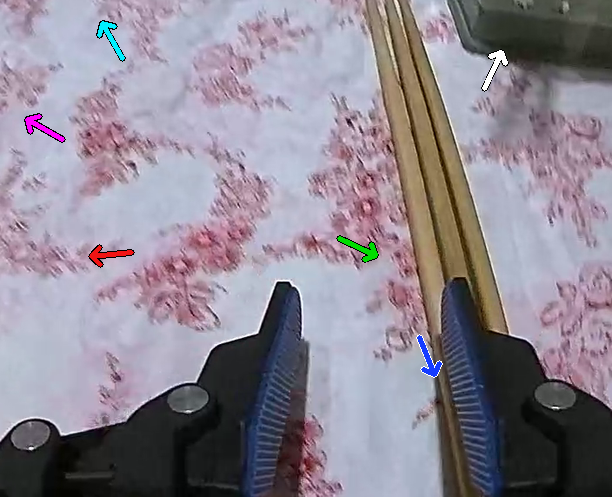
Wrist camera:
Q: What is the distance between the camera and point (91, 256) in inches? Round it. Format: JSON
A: {"estimate_in": 6}
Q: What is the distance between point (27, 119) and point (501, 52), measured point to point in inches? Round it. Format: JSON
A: {"estimate_in": 8}
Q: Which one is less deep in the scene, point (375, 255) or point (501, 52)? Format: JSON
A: {"estimate": "point (375, 255)"}
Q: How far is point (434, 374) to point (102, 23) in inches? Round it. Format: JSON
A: {"estimate_in": 8}
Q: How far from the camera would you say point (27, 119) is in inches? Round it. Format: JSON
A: {"estimate_in": 7}
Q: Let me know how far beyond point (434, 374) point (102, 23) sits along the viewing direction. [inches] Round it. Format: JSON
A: {"estimate_in": 3}
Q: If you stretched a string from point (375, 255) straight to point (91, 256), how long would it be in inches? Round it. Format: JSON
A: {"estimate_in": 4}
